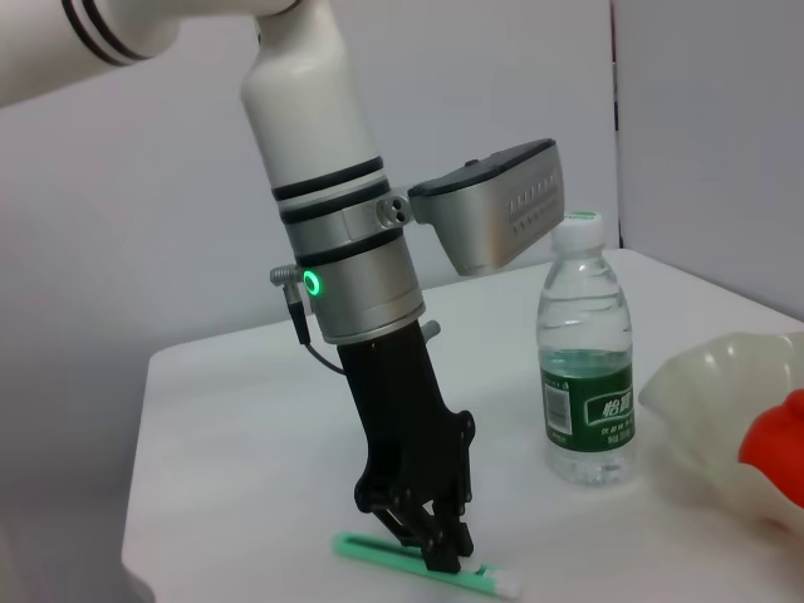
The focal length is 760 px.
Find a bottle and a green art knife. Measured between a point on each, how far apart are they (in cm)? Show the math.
Bottle: pixel (587, 356), depth: about 47.5 cm
Green art knife: pixel (421, 567), depth: about 44.6 cm
Gap in the image plane: about 15.9 cm
Depth gap = 47.5 - 44.6 = 2.9 cm
Distance = sqrt(gap in the image plane^2 + depth gap^2) = sqrt(15.9^2 + 2.9^2) = 16.2 cm
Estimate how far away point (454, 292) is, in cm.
91.6
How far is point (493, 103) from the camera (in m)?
0.897
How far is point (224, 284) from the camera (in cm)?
89.4
